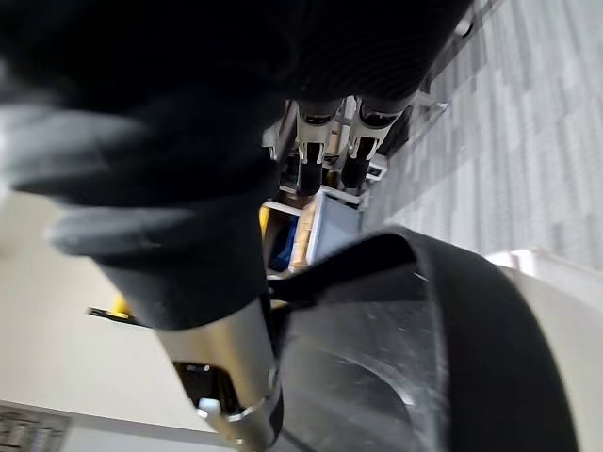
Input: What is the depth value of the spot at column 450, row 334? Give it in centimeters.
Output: I'd say 6.8 cm.
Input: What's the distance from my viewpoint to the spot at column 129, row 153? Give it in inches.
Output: The spot at column 129, row 153 sits about 1.9 in away.
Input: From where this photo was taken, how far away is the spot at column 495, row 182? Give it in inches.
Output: 36.0 in or so.
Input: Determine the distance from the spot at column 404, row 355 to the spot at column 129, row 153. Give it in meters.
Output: I get 0.170 m.
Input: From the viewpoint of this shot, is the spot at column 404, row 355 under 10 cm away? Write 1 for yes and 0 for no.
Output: 0
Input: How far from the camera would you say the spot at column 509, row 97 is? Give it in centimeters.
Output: Approximately 93.3 cm.
